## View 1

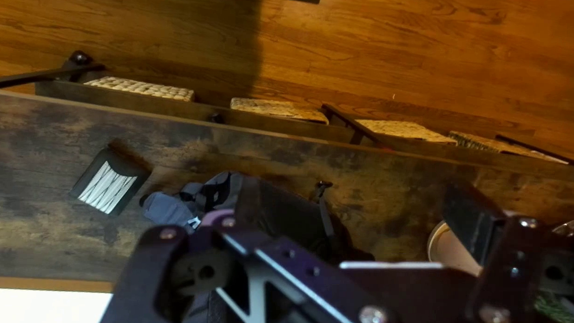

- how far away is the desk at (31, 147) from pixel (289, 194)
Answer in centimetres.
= 45.6
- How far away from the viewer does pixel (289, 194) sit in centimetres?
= 64.9
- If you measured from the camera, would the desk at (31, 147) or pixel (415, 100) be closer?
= desk at (31, 147)
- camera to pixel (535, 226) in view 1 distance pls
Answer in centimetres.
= 11.4
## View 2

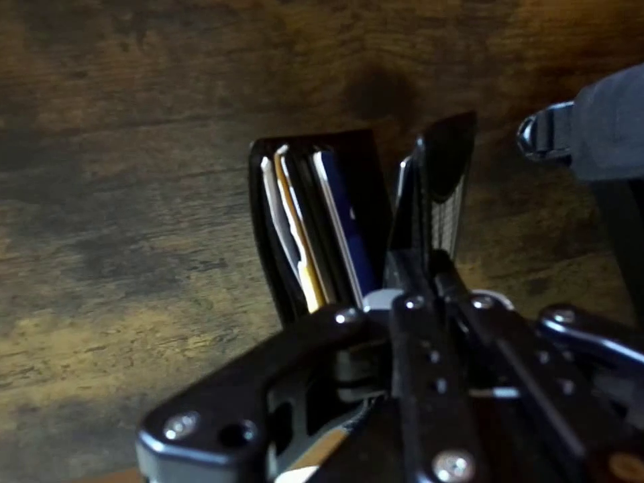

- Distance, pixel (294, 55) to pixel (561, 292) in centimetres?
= 22.3
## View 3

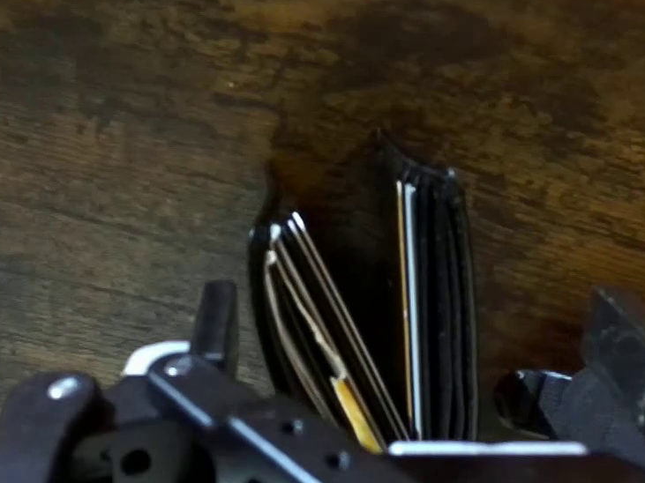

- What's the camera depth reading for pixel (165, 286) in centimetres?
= 25.5
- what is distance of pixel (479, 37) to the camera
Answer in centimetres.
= 23.4
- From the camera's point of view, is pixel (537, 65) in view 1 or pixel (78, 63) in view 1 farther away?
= pixel (537, 65) in view 1
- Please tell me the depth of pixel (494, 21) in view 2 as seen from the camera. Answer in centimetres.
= 23.4
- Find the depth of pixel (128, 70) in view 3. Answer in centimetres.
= 23.1
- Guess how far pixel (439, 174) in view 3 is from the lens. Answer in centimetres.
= 22.7
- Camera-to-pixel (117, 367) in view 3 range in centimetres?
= 26.4
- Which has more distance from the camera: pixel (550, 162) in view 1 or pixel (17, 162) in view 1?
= pixel (550, 162) in view 1
